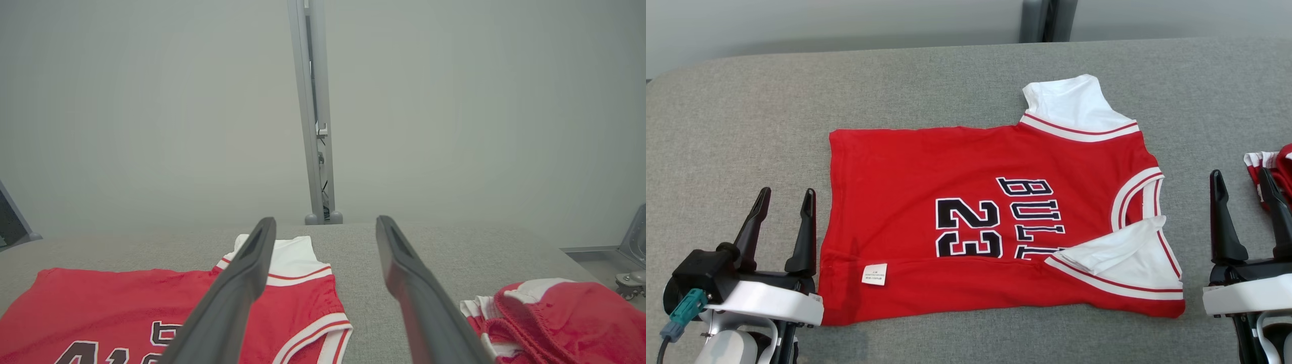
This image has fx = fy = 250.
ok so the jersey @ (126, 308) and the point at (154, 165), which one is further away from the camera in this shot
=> I'd go with the point at (154, 165).
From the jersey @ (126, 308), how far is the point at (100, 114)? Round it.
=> Close to 65 cm.
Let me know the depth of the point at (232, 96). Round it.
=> I'd estimate 64 cm.
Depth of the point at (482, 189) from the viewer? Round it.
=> Around 71 cm.
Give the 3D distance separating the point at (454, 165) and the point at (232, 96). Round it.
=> Around 62 cm, point to point.
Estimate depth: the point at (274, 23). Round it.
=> Somewhere near 58 cm.
